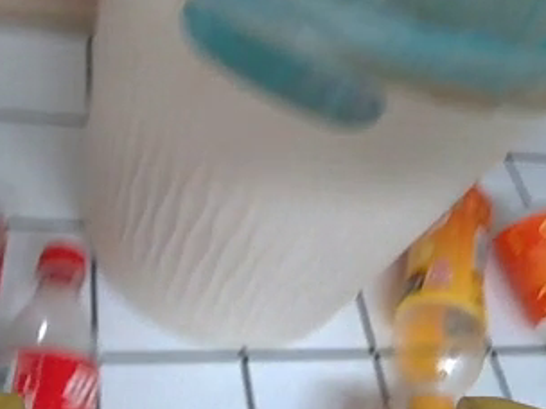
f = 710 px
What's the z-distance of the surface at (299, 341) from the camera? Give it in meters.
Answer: 0.509 meters
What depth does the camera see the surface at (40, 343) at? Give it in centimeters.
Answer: 39.2 centimeters
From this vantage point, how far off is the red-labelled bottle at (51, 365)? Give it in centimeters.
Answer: 37.8 centimeters
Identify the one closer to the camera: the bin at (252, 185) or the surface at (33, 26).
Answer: the bin at (252, 185)
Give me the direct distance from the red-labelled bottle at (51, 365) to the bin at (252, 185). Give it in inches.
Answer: 6.0 inches
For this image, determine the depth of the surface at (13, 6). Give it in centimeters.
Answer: 62.3 centimeters
